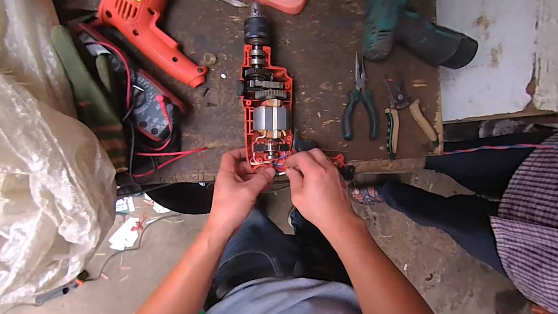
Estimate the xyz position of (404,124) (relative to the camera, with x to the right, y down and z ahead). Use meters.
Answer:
(0.236, -0.061, 0.452)

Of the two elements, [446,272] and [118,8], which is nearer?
[118,8]

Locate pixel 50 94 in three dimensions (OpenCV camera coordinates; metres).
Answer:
(-0.278, -0.076, 0.292)

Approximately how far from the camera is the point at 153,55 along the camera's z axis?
387mm

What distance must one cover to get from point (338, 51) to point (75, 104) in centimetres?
41.7

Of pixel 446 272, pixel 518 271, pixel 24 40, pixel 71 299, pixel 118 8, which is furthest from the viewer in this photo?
pixel 446 272

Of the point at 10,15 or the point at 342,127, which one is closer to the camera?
the point at 10,15

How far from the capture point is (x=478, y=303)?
1.40m

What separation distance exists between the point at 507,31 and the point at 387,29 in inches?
8.08

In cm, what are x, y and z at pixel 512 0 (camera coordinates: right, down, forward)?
(38.5, -25.7, 39.5)

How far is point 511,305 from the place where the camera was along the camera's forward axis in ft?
4.65

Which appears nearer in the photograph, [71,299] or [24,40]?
[24,40]

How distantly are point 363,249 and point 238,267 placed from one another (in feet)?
0.78

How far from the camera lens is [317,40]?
43.7 centimetres

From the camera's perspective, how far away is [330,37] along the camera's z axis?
44.2 centimetres

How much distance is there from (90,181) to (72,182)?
2.0cm

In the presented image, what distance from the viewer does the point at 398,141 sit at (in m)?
0.45

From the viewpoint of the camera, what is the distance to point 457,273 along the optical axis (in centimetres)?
139.4

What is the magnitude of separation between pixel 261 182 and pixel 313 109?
173mm

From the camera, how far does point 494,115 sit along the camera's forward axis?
434mm

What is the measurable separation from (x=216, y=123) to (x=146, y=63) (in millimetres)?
152

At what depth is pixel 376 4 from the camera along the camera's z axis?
1.314ft

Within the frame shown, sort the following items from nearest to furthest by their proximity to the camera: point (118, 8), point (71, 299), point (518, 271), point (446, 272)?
point (118, 8), point (518, 271), point (71, 299), point (446, 272)
